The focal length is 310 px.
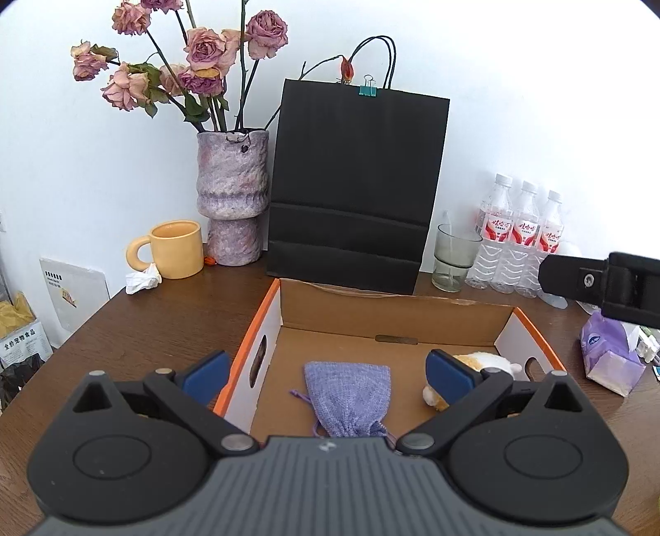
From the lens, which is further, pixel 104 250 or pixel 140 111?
pixel 104 250

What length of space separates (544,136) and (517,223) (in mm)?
196

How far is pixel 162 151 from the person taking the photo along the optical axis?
1.870ft

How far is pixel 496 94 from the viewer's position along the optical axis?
436 millimetres

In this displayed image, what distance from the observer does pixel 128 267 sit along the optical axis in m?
0.73

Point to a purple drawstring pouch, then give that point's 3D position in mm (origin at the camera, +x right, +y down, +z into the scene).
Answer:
[351,398], at (20, 110, 263)

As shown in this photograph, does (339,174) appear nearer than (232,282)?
Yes

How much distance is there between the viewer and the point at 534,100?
42.3 cm

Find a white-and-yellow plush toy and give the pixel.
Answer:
(487, 363)

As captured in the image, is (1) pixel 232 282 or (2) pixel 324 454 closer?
(2) pixel 324 454

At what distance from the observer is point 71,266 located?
2.504 ft

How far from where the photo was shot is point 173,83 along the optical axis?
38.4cm

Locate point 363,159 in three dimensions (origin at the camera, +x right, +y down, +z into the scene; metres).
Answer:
(0.051, -0.175, 0.435)

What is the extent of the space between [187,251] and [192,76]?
28.4cm

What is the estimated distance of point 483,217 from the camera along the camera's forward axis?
51.7 cm

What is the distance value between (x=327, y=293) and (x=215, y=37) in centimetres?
36.5

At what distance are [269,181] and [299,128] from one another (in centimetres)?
13.1

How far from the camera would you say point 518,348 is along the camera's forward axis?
346 mm

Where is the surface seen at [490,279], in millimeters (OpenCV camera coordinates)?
(325, 5, 561)

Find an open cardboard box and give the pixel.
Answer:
[396,316]
